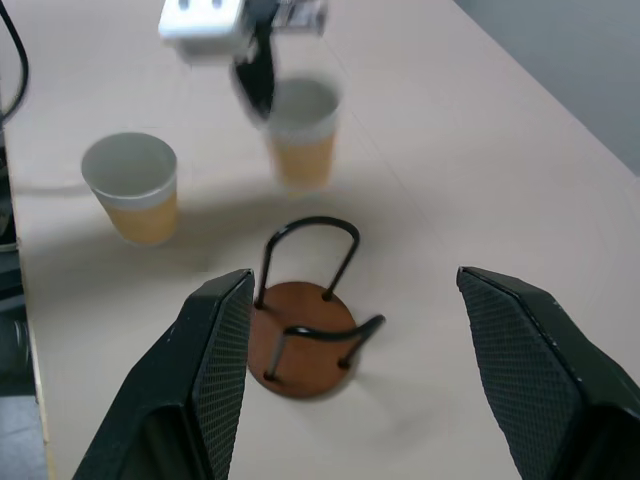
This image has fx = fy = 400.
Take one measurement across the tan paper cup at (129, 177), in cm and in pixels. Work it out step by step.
Actual span ≈ 9.7 cm
Endpoints: (129, 133), (129, 241)
Apparent span = 241 - 133 = 108 px
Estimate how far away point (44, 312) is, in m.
0.340
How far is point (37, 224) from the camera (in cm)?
38.2
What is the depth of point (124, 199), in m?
0.297
